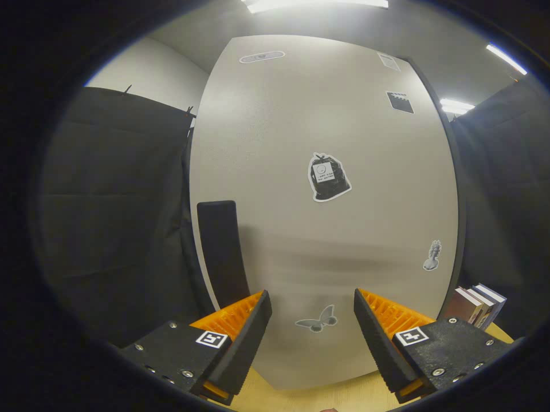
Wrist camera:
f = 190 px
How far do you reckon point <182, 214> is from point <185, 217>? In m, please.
Looks like 0.030 m.
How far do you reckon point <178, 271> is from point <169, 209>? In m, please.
Looks like 0.381 m.
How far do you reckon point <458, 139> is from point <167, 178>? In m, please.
Looks like 1.884 m.
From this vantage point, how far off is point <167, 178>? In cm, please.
Maybe 98.0 cm.
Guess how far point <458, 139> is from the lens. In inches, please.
Around 28.5 in.
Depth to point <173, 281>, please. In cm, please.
The camera is 80.7 cm from point <173, 281>.
